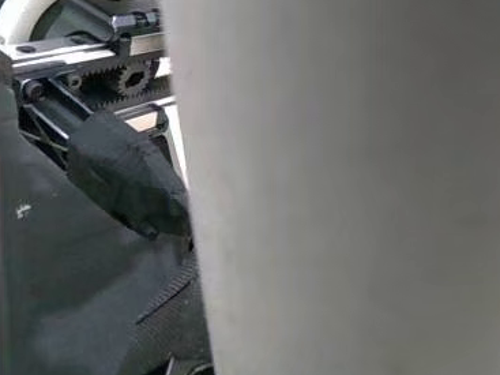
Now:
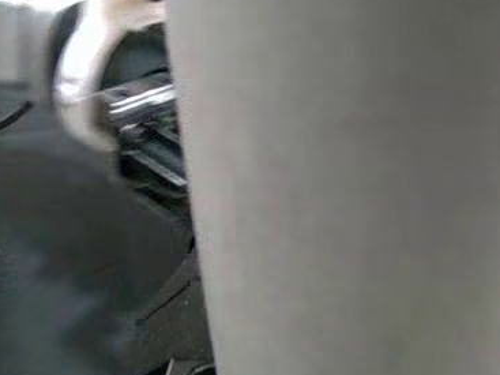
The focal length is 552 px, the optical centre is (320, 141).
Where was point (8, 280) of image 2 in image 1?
[49, 226]
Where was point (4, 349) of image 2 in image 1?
[53, 272]
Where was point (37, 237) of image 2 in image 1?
[68, 196]
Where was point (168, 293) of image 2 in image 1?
on the gripper
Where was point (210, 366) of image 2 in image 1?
on the gripper
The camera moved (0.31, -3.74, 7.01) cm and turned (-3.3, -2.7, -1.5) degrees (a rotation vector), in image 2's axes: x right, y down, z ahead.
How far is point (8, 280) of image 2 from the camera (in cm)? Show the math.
Match in image 1: (49, 226)
Lens distortion: small
With the camera's turn undone = (49, 226) rotated by (3.3, 2.7, 1.5) degrees = (81, 186)
Disparity in y = 186 - 280 = -94 px
Pixels from centre = 186 - 141 = 45 px
Depth = (focal length * move down - pixels from centre * move ahead) / disparity = (552 * (-3.74) - 45 * 7.01) / (-94) = (-2064.48 - 315.45) / (-94) = -2379.93 / (-94) = 25.3 cm
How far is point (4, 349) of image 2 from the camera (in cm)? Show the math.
Match in image 1: (53, 272)
Lens distortion: small
With the camera's turn undone = (53, 272) rotated by (3.3, 2.7, 1.5) degrees = (84, 230)
Disparity in y = 230 - 349 = -119 px
Pixels from centre = 230 - 141 = 89 px
Depth = (focal length * move down - pixels from centre * move ahead) / disparity = (552 * (-3.74) - 89 * 7.01) / (-119) = (-2064.48 - 623.89) / (-119) = -2688.37 / (-119) = 22.6 cm
